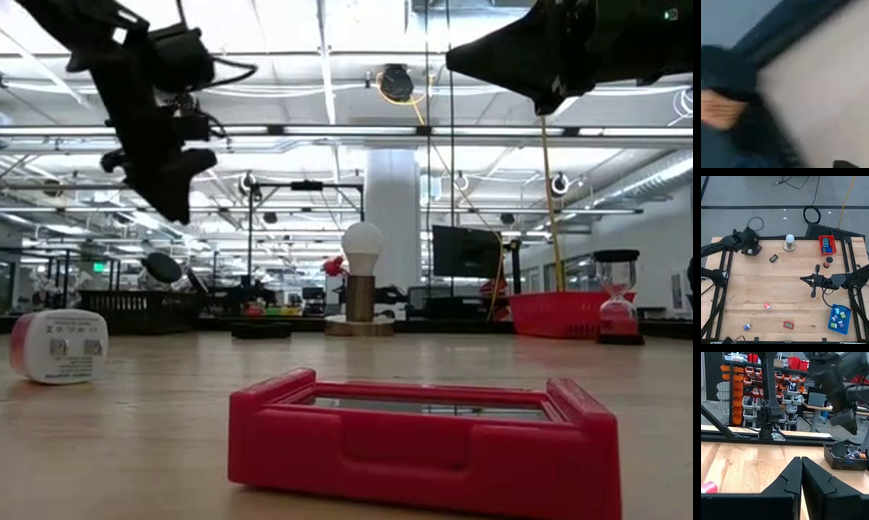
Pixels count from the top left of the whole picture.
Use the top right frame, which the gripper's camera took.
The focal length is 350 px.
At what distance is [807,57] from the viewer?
0.278m

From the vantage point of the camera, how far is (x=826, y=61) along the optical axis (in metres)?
0.274

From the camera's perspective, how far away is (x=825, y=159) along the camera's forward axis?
0.247m

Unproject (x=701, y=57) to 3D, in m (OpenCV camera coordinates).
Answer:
(-0.054, -0.017, 0.221)

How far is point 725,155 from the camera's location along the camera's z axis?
0.507 ft

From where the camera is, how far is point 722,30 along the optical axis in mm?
1260

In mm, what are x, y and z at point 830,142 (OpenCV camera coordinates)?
(33, 43, 251)

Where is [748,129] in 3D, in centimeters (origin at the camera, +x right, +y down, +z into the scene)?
(-2.4, 2.9, 22.1)

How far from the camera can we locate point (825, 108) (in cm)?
26.1

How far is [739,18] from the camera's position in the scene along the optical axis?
4.147 feet

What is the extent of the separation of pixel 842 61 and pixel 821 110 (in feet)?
0.139

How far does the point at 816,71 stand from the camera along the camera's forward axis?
273 mm

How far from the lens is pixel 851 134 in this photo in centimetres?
25.1

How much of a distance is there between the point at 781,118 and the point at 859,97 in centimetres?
6.0
